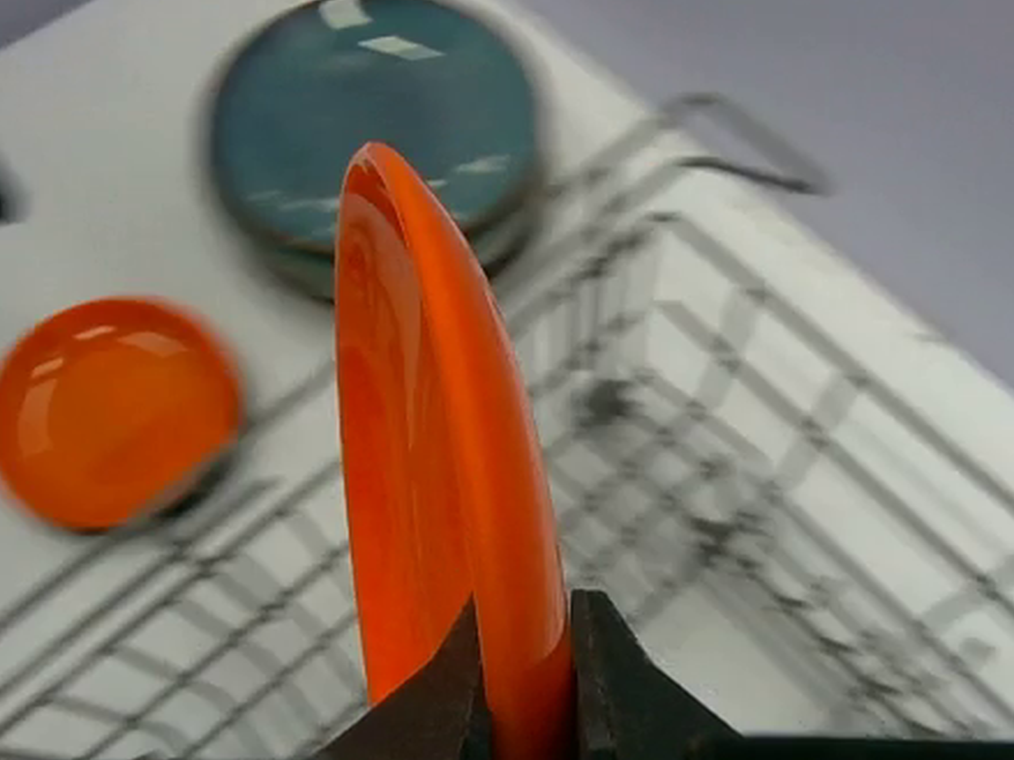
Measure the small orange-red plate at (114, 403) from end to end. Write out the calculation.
Physical size ≈ 14.8 cm
Edges: (19, 500), (197, 322)
Size in the image = √((197 − 19)² + (500 − 322)²) = 252 px
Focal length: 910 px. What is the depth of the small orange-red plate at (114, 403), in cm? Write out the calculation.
Distance = focal length × physical size / size in the image = 910 × 14.8 / 252 = 53.4 cm
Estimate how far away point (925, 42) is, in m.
0.455
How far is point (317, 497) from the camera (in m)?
0.540
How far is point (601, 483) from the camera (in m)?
0.535
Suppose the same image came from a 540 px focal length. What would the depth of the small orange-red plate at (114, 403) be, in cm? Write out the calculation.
Distance = focal length × physical size / size in the image = 540 × 14.8 / 252 = 31.7 cm
